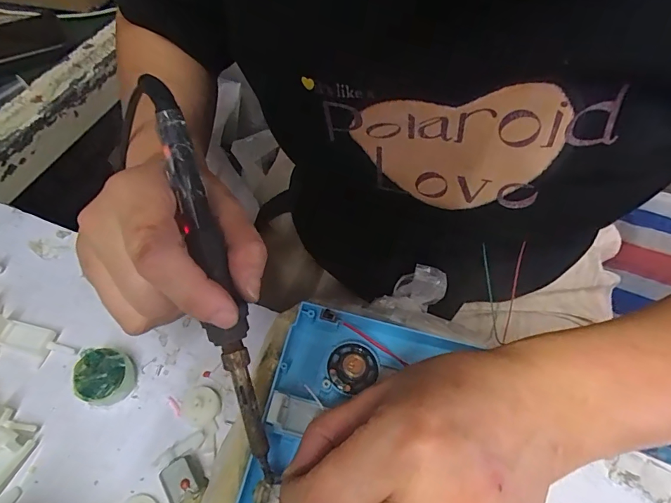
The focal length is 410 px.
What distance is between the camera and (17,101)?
377mm

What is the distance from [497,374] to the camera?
180 millimetres

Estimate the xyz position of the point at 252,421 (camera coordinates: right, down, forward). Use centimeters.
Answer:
(-3.8, 7.8, 18.7)

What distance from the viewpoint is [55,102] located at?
0.385m

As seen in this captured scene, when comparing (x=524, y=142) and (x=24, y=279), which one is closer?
(x=524, y=142)

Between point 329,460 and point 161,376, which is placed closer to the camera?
point 329,460

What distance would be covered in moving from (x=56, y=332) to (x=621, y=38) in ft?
1.135

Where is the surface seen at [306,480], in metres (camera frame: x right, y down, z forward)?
(-0.011, 0.086, 0.153)

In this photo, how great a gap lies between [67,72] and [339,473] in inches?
18.18

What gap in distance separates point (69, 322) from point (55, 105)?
0.783 feet

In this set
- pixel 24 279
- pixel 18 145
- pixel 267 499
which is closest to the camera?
pixel 267 499

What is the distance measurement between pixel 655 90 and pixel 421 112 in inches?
3.67

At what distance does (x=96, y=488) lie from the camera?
0.729 feet

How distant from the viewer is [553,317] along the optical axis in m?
0.366

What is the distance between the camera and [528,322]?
1.190ft

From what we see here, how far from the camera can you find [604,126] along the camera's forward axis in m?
0.194

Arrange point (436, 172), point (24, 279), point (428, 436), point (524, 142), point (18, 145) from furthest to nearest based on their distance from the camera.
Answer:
1. point (18, 145)
2. point (24, 279)
3. point (436, 172)
4. point (524, 142)
5. point (428, 436)

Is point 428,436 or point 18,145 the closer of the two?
point 428,436

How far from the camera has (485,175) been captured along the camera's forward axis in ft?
0.743

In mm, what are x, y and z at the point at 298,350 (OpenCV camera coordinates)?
(-22, 58, 241)

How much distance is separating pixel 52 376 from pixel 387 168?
249mm

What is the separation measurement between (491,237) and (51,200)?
42.8 centimetres

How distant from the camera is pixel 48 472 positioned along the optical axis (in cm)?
22.5
